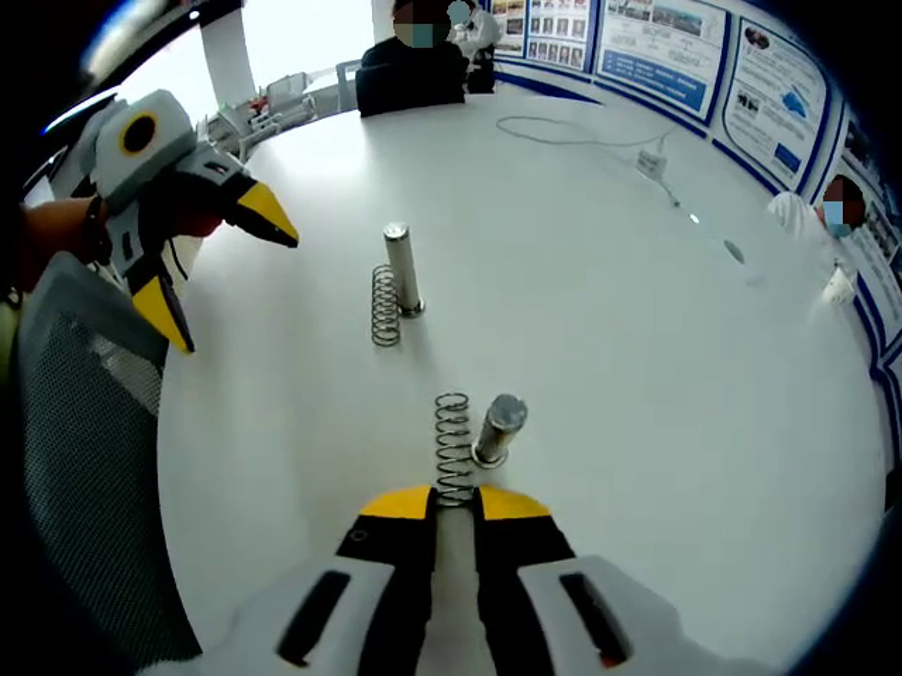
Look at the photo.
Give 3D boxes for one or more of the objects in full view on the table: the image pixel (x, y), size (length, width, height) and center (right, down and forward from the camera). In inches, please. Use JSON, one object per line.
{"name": "metal pin", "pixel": [506, 416], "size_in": [0.5, 0.5, 2.3], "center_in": [0.6, 1.5, 4.0]}
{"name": "metal pin", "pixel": [396, 235], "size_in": [0.4, 0.4, 2.3], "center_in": [-0.9, -1.3, 5.9]}

